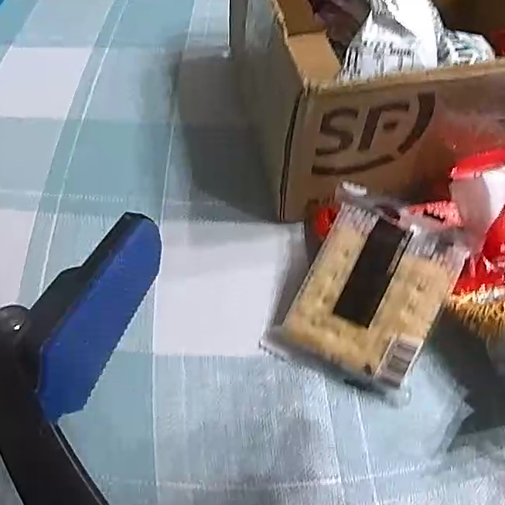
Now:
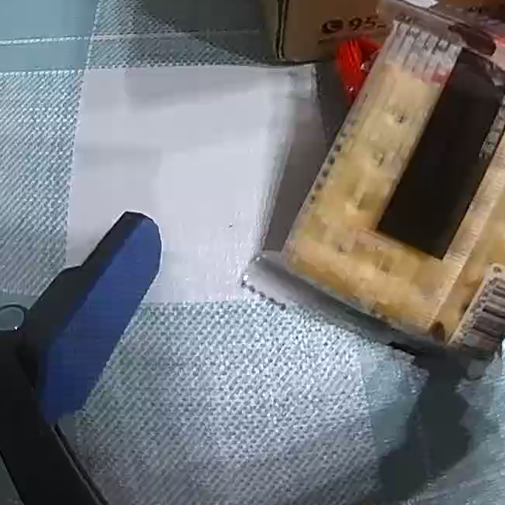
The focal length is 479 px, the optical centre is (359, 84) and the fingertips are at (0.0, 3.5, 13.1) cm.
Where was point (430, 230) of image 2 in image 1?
[362, 313]
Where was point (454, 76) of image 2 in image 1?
[373, 232]
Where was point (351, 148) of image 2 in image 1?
[318, 271]
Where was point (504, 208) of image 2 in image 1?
[401, 301]
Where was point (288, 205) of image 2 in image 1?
[286, 302]
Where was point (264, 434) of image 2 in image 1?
[267, 431]
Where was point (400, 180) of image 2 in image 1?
[344, 287]
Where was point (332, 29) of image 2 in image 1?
[312, 204]
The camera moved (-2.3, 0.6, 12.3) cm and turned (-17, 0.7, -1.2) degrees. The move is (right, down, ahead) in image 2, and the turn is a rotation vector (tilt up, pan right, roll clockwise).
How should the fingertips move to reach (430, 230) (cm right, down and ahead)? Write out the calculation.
Match in image 1: (362, 313)
Lens distortion: large, but it has little effect on this depth
With the camera's turn undone = (362, 313) rotated by (17, -0.7, 1.2) degrees = (353, 156)
Disparity in x = 353 − 430 = -77 px
Pixels from centre = 353 − 359 = -6 px
Depth = (focal length × move right − pixels from centre × move ahead) ÷ disparity = (479 × (-2.3) − (-6) × 12.3) ÷ (-77) = (-1101.7 − (-73.8)) ÷ (-77) = -1027.9 ÷ (-77) = 13.3 cm
Right of the camera ≈ 2.1 cm
Down from the camera ≈ 4.2 cm
From the fingertips = (right, down, depth) − fingertips = (2.1, 4.2, 13.3) − (0.0, 3.5, 13.1) = (2.1, 0.7, 0.2) cm
Between the fingers? maybe
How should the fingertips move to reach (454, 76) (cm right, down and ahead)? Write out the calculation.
Match in image 1: (373, 232)
Lens distortion: small
With the camera's turn undone = (373, 232) rotated by (17, -0.7, 1.2) degrees = (365, 86)
Disparity in x = 365 − 454 = -89 px
Pixels from centre = 365 − 359 = 6 px
Depth = (focal length × move right − pixels from centre × move ahead) ÷ disparity = (479 × (-2.3) − 6 × 12.3) ÷ (-89) = (-1101.7 − 73.8) ÷ (-89) = -1175.5 ÷ (-89) = 13.2 cm
Right of the camera = (x − centre x) × depth ÷ focal length = (454 − 359) × 13.2 ÷ 479 = 2.6 cm
Down from the camera = (y − centre y) × depth ÷ focal length = (76 − 84) × 13.2 ÷ 479 = -0.2 cm
From the fingertips = (right, down, depth) − fingertips = (2.6, -0.2, 13.2) − (0.0, 3.5, 13.1) = (2.6, -3.7, 0.1) cm
Between the fingers? no
